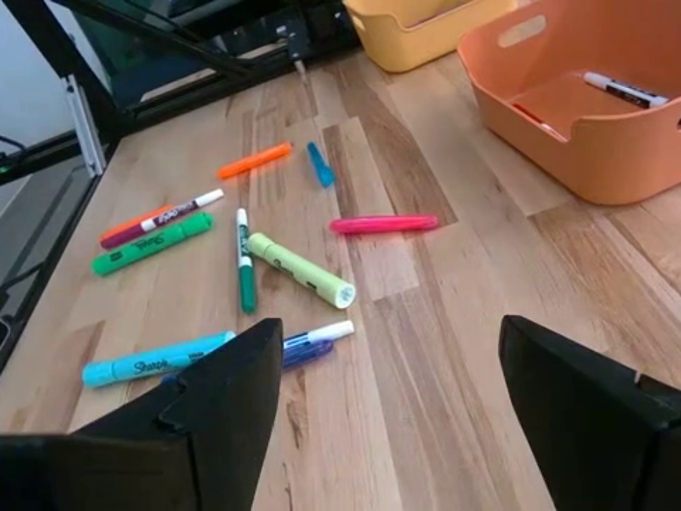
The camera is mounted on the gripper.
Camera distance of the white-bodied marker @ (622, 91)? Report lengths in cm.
38.3 cm

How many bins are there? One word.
Two

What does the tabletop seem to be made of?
The tabletop seems to be made of wood.

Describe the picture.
Several colourful markers lie scattered in front of a black gripper, with an orange bin and a yellow bin behind them.

